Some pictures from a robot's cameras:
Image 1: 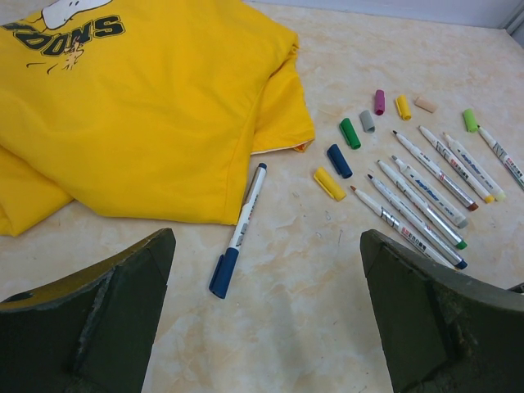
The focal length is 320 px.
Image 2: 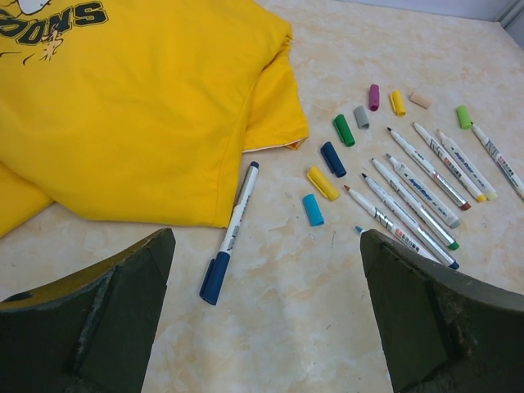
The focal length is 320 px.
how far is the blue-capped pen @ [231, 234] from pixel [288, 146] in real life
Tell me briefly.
It comes to 12.6 cm.

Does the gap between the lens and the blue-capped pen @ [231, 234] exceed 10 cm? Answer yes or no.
yes

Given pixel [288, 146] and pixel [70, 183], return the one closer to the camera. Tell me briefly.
The nearer one is pixel [70, 183].

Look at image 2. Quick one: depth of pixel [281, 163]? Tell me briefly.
Estimated at 33.6 cm.

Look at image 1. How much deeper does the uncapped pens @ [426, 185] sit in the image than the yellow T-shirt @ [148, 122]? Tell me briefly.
Close to 9.6 cm.

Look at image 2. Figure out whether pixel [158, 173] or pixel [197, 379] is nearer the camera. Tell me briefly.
Pixel [197, 379] is closer.

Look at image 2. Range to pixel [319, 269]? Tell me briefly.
Around 28.8 cm.

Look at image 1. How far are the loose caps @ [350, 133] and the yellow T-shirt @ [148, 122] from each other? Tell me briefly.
23.0 cm

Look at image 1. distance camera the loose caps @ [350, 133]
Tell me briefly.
Roughly 38.3 cm from the viewpoint.

